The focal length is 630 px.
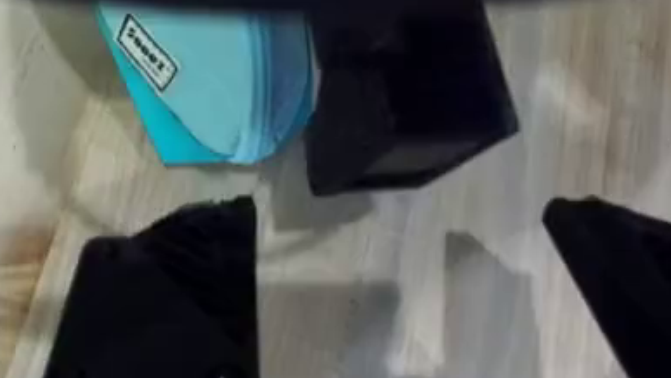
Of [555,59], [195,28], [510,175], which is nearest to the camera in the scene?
[195,28]

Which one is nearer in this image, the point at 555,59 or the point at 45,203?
the point at 45,203

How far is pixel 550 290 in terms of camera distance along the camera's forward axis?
31.3cm

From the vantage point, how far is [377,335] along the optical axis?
0.292 meters

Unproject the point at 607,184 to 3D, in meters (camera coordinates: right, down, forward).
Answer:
(0.133, -0.003, 0.332)

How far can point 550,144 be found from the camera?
13.03 inches

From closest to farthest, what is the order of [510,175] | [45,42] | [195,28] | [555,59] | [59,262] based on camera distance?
[195,28], [59,262], [45,42], [510,175], [555,59]

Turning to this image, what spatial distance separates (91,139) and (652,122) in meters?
0.283

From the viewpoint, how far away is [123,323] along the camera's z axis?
0.397 feet

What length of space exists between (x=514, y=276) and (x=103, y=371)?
0.236m

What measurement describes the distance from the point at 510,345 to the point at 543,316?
2.2cm

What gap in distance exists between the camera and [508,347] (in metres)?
0.303

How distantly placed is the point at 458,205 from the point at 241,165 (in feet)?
0.348

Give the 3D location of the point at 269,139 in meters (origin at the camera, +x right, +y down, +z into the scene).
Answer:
(-0.028, -0.021, 0.263)

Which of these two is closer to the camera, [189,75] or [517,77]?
[189,75]

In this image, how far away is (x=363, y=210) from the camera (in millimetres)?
303

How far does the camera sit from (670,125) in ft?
1.137

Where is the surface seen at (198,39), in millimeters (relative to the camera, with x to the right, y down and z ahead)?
(-53, -58, 240)

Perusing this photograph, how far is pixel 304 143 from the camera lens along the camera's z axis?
30.6 centimetres

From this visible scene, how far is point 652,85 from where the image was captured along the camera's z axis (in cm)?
35.0

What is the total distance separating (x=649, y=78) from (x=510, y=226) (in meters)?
0.115

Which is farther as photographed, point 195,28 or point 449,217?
point 449,217

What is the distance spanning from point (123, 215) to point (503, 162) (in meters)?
0.186
